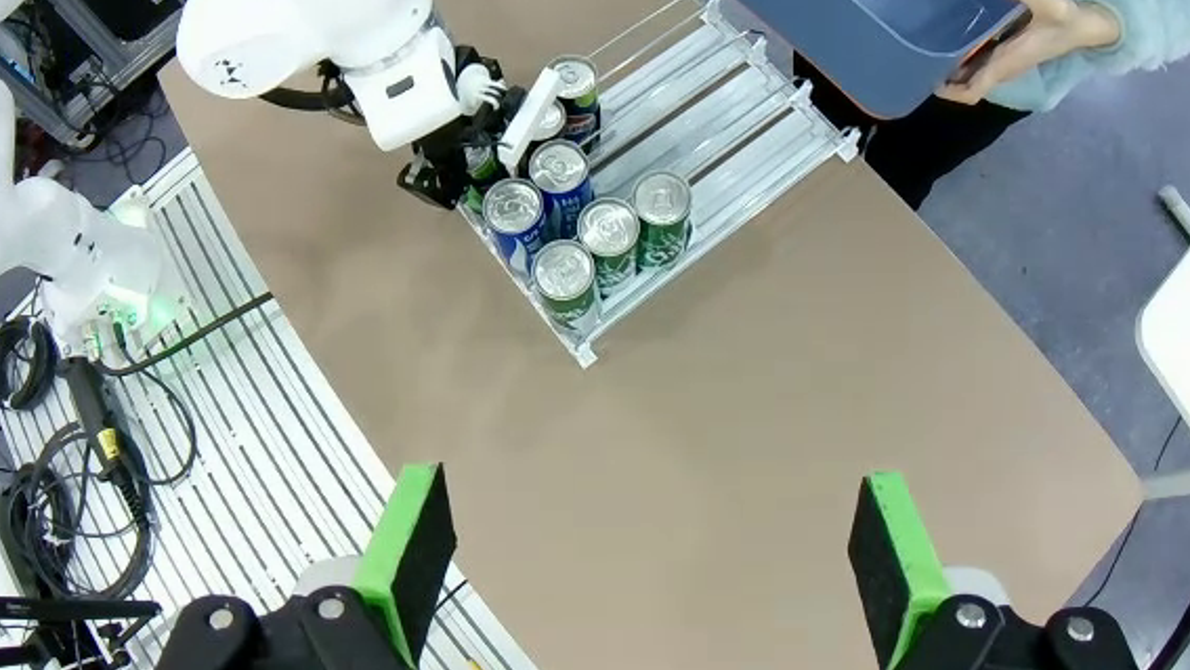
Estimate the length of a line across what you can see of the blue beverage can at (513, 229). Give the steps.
Real size ≈ 4.7 cm
Edge pixels: (495, 238), (544, 214)
Size in the image = √((544 - 495)² + (238 - 214)²) = 55 px
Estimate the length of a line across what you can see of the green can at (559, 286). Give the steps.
Real size ≈ 4.8 cm
Edge pixels: (535, 289), (594, 283)
Size in the image = √((594 - 535)² + (289 - 283)²) = 59 px
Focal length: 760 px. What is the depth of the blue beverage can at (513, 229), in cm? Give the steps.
Distance = focal length × real size / size in the image = 760 × 4.7 / 55 = 64.9 cm
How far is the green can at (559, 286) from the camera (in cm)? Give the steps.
Distance = focal length × real size / size in the image = 760 × 4.8 / 59 = 61.8 cm
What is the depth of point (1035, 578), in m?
0.66
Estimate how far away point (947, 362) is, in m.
0.73
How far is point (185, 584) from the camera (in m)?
0.78
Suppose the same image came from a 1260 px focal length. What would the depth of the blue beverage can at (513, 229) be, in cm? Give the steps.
Distance = focal length × real size / size in the image = 1260 × 4.7 / 55 = 107.7 cm
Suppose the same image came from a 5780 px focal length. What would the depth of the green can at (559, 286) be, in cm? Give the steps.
Distance = focal length × real size / size in the image = 5780 × 4.8 / 59 = 470.2 cm
